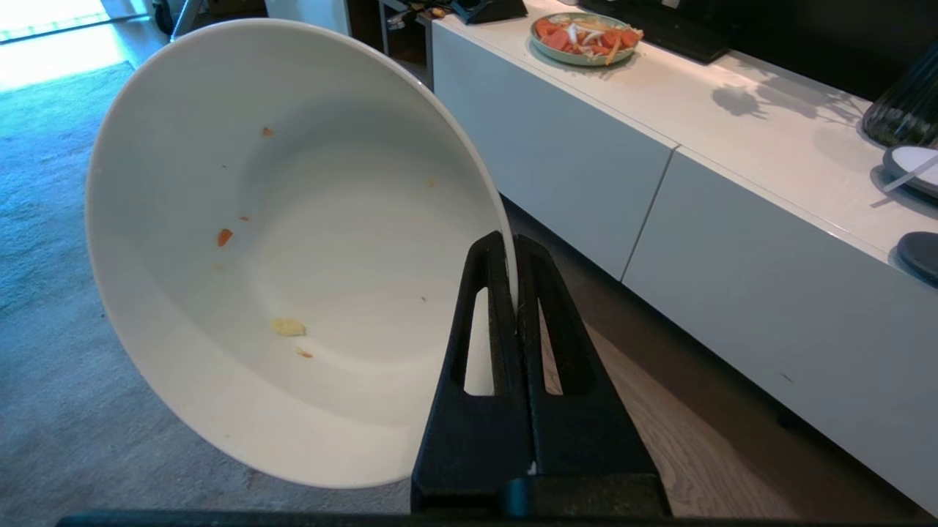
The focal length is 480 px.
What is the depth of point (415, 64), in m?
1.13
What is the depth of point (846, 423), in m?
0.66
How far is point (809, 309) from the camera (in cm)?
62.5
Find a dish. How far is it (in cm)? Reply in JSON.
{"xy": [584, 39], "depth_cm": 80.0}
